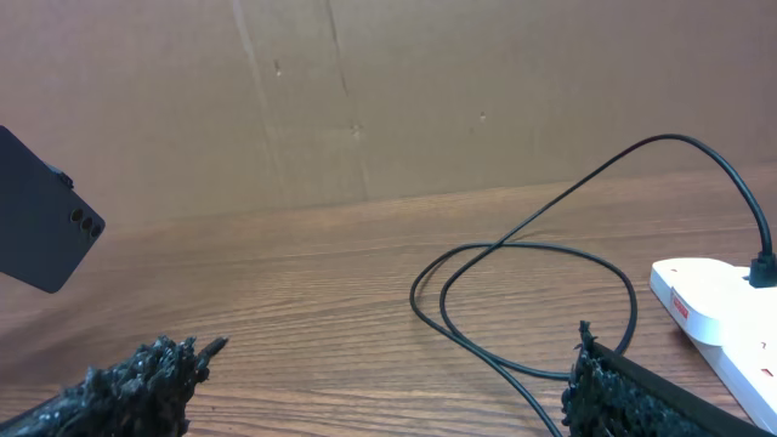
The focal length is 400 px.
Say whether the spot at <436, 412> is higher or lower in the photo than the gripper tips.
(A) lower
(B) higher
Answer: A
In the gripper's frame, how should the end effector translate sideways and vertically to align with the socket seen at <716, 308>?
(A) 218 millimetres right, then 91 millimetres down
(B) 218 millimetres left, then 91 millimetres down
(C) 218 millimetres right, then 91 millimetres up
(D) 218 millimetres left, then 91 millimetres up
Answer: A
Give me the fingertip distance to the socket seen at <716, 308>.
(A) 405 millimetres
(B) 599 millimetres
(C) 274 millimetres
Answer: C
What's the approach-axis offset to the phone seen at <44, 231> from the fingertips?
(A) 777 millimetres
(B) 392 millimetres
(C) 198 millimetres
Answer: C
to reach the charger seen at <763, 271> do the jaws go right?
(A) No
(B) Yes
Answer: B
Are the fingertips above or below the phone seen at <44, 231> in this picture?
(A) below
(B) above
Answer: A
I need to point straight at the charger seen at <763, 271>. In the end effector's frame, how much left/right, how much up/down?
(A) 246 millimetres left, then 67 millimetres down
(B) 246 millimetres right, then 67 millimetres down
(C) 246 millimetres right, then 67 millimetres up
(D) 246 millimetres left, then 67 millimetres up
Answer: B
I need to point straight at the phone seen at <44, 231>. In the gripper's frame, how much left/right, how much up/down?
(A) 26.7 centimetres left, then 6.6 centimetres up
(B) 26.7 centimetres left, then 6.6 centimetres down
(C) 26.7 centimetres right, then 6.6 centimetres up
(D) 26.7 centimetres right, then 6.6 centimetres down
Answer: B
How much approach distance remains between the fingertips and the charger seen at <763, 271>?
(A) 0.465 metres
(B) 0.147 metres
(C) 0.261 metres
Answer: B
